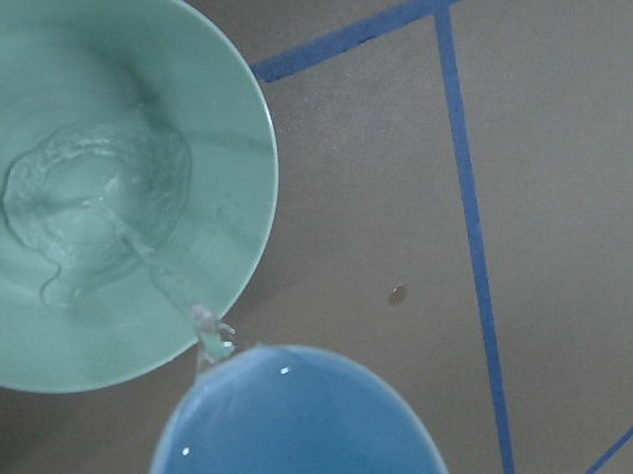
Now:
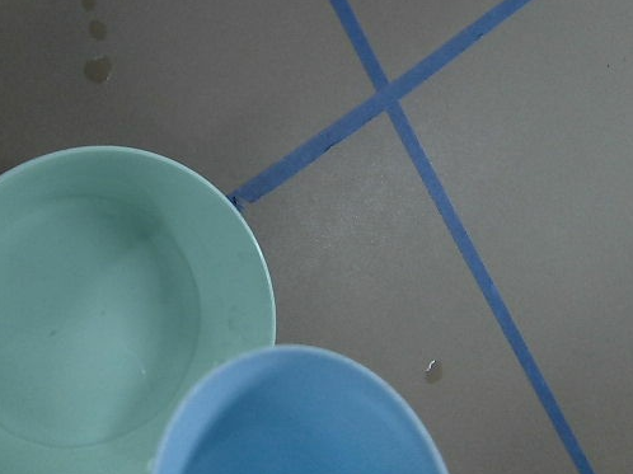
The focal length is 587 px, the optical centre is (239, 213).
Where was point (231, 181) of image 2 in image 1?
[252, 52]
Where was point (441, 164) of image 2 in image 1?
[470, 88]
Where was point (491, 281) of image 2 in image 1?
[478, 219]
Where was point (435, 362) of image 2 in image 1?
[402, 286]
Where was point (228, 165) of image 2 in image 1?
[253, 34]
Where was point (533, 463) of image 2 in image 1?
[459, 392]
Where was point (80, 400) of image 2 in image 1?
[44, 255]
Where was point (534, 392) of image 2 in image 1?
[481, 330]
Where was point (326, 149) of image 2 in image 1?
[360, 42]
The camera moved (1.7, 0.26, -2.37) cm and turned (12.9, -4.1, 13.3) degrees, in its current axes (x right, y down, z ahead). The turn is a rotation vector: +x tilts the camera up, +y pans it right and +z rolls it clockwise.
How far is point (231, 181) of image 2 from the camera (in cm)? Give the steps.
Match in image 1: (252, 52)
Lens distortion: small
With the camera's turn undone = (252, 52) rotated by (-12.9, 4.1, -13.3) degrees = (272, 183)
Parallax in x = 272 - 231 = 41 px
Pixels from centre = 272 - 239 = 33 px
Depth = (focal length × move right - pixels from centre × move ahead) / parallax = (587 × 1.7 - 33 × (-2.37)) / 41 = (997.9 - (-78.21)) / 41 = 1076.11 / 41 = 26.2 cm
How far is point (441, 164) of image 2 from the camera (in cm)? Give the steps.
Match in image 1: (470, 88)
Lens distortion: small
With the camera's turn undone = (470, 88) rotated by (-12.9, 4.1, -13.3) degrees = (491, 165)
Parallax in x = 491 - 441 = 50 px
Pixels from centre = 491 - 239 = 252 px
Depth = (focal length × move right - pixels from centre × move ahead) / parallax = (587 × 1.7 - 252 × (-2.37)) / 50 = (997.9 - (-597.24)) / 50 = 1595.14 / 50 = 31.9 cm
